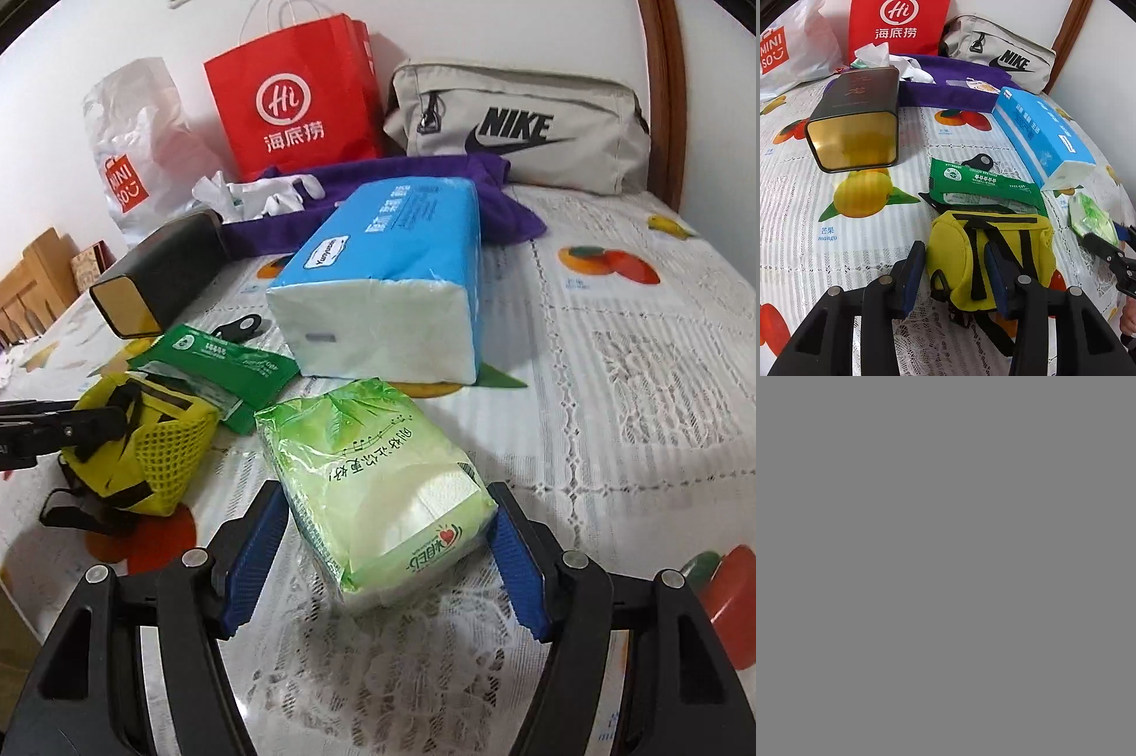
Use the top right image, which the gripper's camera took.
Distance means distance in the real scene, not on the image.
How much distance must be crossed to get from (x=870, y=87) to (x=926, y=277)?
16.5 cm

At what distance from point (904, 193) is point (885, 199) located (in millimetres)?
17

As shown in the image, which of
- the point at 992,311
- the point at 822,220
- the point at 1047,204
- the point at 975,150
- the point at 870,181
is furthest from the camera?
the point at 975,150

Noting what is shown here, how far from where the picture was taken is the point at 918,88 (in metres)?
0.214

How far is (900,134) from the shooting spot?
194 mm

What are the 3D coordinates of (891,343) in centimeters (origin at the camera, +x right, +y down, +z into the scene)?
(-1.9, 5.0, 3.9)

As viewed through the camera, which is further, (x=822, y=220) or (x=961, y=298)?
(x=822, y=220)

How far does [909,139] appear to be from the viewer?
193 mm

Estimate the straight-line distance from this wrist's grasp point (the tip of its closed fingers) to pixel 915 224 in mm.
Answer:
35

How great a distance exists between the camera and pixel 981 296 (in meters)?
0.088

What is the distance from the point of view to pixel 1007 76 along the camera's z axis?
0.366 metres

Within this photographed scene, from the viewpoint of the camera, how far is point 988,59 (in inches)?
14.21

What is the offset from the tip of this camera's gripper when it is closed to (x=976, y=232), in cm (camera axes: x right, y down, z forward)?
(1.3, -1.6, -1.9)

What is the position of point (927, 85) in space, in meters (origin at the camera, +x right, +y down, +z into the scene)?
(-0.028, -0.141, 0.214)

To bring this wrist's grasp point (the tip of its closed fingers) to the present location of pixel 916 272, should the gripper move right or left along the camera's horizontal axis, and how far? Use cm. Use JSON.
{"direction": "left", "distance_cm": 2.1}

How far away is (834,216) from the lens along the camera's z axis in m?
0.122

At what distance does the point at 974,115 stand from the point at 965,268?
9.06 inches

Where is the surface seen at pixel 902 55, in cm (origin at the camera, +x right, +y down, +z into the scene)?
(-10.5, -30.4, 31.3)

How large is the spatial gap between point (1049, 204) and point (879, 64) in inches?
11.92

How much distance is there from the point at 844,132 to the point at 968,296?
0.470 feet

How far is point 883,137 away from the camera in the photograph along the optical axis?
0.134 meters

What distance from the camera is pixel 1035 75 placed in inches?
15.65

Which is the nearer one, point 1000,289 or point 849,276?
point 1000,289

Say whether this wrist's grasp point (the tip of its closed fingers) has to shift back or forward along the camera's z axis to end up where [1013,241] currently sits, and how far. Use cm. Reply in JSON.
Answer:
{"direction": "back", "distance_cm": 2.2}

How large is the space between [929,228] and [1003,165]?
0.383 feet

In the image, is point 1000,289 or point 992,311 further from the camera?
point 992,311

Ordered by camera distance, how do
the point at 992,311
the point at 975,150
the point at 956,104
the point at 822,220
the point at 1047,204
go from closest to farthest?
the point at 992,311, the point at 822,220, the point at 1047,204, the point at 975,150, the point at 956,104
